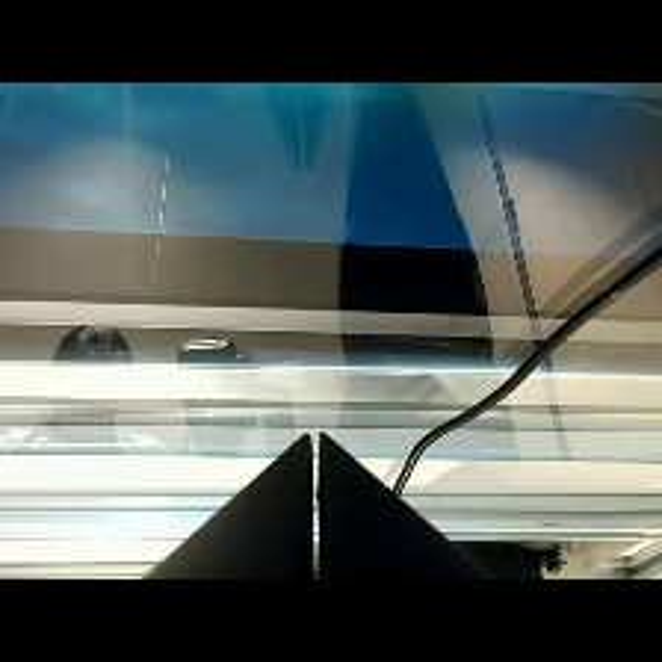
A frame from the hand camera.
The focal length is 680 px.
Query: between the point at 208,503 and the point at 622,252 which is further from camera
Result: the point at 208,503
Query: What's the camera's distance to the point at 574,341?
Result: 16.2 inches
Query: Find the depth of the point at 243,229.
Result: 14.9 inches
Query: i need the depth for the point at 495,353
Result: 16.0 inches
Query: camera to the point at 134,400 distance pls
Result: 15.9 inches
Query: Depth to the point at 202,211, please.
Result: 14.7 inches
